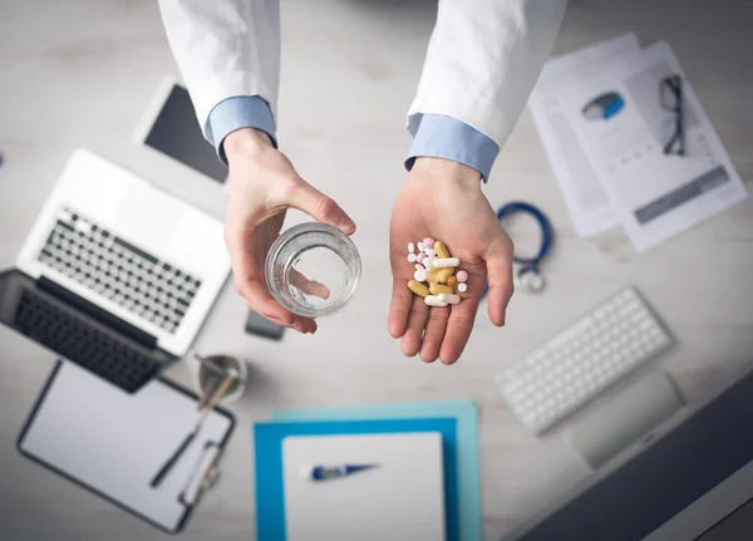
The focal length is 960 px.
1. Compute the depth of the white computer keyboard at (584, 360) in camera coordinates. Use m.
1.5 m
2. How far is the black tablet device from where the picture was taken in m?
1.5 m
3. How far from the camera would you say the point at (609, 74) is in m?
1.5 m
4. What is the Euclidean distance between the printed document at (640, 143) and the black tablet device at (178, 132) in m?
0.7 m
